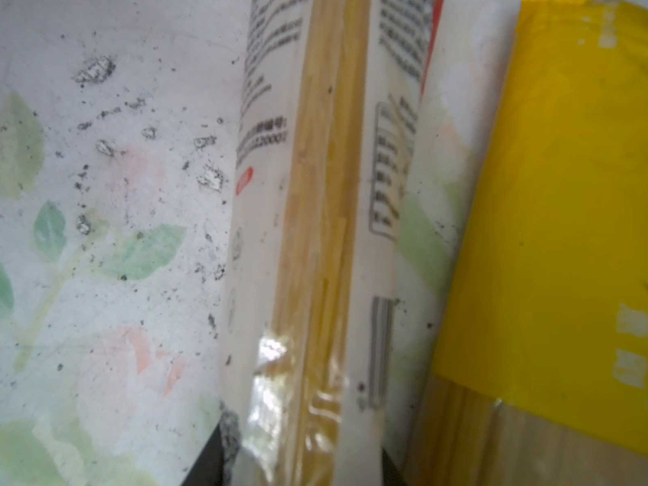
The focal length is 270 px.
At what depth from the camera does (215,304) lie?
10.8cm

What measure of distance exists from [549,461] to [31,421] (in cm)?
17.9

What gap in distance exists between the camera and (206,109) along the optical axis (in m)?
0.120

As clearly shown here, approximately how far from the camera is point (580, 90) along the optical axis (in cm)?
11.1

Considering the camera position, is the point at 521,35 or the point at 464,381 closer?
the point at 464,381

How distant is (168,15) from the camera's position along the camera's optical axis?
0.124 metres

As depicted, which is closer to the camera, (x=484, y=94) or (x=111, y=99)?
(x=111, y=99)

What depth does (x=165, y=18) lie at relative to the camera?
12.3cm

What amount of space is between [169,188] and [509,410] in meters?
0.143

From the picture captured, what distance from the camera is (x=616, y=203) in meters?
0.102

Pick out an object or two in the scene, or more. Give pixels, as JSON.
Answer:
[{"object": "red-ended bag", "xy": [314, 211]}]

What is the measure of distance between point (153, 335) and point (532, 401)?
13.2 cm

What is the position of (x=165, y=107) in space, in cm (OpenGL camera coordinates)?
(-7.1, 5.6, -11.7)

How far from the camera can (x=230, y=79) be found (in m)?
0.123

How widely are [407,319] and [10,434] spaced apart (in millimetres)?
163

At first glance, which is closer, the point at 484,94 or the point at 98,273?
the point at 98,273

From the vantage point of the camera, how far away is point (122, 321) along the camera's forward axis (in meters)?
0.101

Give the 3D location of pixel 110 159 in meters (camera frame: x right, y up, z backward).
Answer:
(-0.093, 0.034, -0.110)
